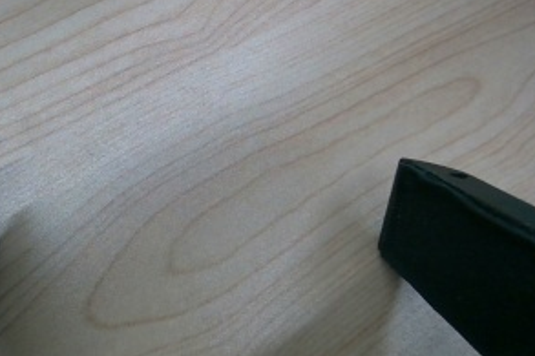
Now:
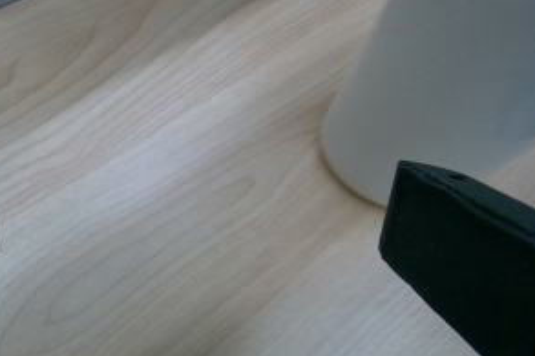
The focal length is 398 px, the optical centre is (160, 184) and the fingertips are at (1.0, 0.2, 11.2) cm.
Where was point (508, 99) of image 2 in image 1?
out of view
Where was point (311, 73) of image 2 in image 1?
out of view
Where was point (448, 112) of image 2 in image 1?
out of view
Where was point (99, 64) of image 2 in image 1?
out of view
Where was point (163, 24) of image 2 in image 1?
out of view
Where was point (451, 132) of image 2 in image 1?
out of view
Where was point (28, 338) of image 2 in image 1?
[139, 294]
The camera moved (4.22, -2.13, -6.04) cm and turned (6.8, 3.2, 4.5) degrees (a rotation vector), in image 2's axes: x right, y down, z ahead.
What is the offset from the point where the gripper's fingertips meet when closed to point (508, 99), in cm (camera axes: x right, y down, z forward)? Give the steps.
Same point in image 1: out of view, so can't triangulate
Depth by eye ≈ 11.7 cm
Right of the camera = (x − centre x) × depth ÷ focal length = (508 − 160) × 11.7 ÷ 398 = 10.2 cm
Down from the camera = (y − centre y) × depth ÷ focal length = (99 − 184) × 11.7 ÷ 398 = -2.5 cm
From the fingertips = (right, down, depth) − fingertips = (10.2, -2.5, 11.7) − (1.0, 0.2, 11.2) = (9.2, -2.7, 0.5) cm
Between the fingers? no
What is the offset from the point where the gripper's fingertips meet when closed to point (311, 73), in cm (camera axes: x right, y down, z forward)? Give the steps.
Same point in image 1: out of view, so can't triangulate
Depth by eye ≈ 21.8 cm
Right of the camera = (x − centre x) × depth ÷ focal length = (311 − 160) × 21.8 ÷ 398 = 8.3 cm
Down from the camera = (y − centre y) × depth ÷ focal length = (73 − 184) × 21.8 ÷ 398 = -6.1 cm
From the fingertips = (right, down, depth) − fingertips = (8.3, -6.1, 21.8) − (1.0, 0.2, 11.2) = (7.3, -6.3, 10.6) cm
Between the fingers? no
